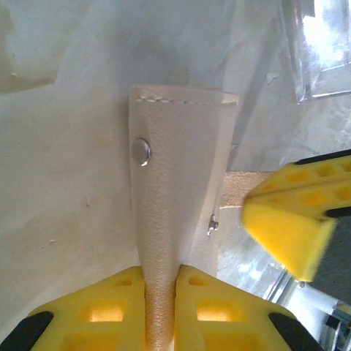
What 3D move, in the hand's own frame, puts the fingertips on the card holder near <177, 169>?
right: 0.4 centimeters, up: 4.3 centimeters, back: 0.5 centimeters
